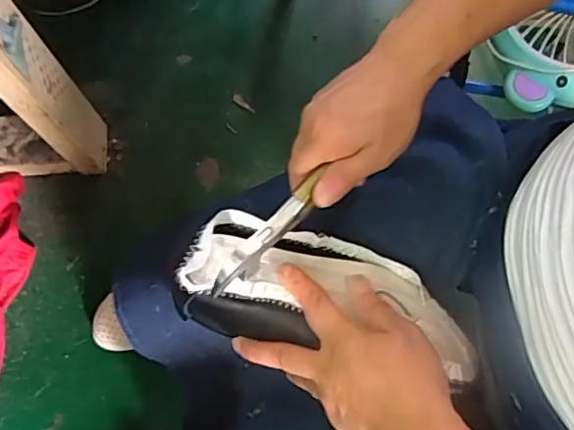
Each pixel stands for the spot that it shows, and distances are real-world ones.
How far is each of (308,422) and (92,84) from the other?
2.812ft

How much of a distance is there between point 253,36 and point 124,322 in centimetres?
81.4

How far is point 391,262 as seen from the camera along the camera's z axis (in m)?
0.457

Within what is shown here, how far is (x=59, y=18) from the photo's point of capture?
3.795ft

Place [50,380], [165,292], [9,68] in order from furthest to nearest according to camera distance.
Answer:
1. [50,380]
2. [9,68]
3. [165,292]

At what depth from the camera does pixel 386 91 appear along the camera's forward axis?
0.391 metres

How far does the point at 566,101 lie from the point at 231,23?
71.9 centimetres

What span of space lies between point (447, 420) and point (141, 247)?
0.783m

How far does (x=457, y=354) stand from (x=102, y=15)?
3.380 feet

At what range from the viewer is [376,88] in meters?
0.393

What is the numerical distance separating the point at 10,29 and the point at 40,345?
1.800 ft

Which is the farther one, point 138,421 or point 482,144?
point 138,421

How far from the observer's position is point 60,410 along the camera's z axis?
964mm

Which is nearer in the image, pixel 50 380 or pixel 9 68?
pixel 9 68

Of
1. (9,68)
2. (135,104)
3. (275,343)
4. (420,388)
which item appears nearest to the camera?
(420,388)

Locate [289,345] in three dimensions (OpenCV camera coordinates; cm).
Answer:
(0.2, 10.0, 42.6)

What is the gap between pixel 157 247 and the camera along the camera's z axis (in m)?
1.047

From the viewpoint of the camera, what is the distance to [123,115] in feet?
3.578

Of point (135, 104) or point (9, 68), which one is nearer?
point (9, 68)

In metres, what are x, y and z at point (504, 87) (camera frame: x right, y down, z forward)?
(0.291, -0.170, 0.731)

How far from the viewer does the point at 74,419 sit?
96.5 cm

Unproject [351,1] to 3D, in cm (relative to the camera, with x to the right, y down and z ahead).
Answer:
(13.7, -45.0, 117.1)

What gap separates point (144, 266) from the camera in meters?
1.038
